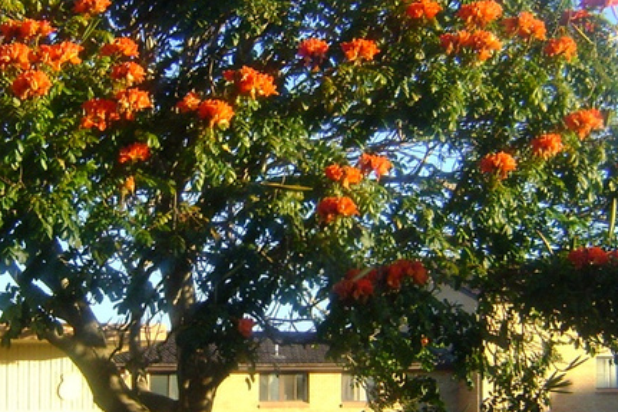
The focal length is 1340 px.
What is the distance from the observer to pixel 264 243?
10583mm

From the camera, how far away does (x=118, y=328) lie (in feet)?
41.9

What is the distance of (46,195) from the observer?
31.1ft

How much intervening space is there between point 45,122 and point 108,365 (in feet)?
10.8

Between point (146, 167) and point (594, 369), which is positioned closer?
point (146, 167)

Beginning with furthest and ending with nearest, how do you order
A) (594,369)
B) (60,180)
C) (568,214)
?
(594,369) → (568,214) → (60,180)

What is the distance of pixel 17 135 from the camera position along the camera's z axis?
953 cm

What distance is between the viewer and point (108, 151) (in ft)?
33.3

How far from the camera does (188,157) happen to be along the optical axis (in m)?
10.2

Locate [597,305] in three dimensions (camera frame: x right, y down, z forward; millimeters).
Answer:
(2312, 803, 11031)

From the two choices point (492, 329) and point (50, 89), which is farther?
point (492, 329)

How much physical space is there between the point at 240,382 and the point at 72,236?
61.4 ft

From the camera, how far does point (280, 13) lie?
11278 millimetres

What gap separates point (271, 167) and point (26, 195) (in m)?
2.28

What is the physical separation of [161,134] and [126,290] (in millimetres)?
1291

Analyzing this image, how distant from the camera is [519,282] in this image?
11.3m

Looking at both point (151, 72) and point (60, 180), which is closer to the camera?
point (60, 180)

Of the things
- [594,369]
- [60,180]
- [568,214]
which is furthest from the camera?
[594,369]

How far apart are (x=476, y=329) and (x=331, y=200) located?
6.34 ft

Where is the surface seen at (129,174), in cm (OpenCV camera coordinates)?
(-135, -24, 1007)

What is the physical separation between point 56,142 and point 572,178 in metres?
4.25

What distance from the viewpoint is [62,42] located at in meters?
10.5

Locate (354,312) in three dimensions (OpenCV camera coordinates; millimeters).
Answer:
(332, 773, 9783)
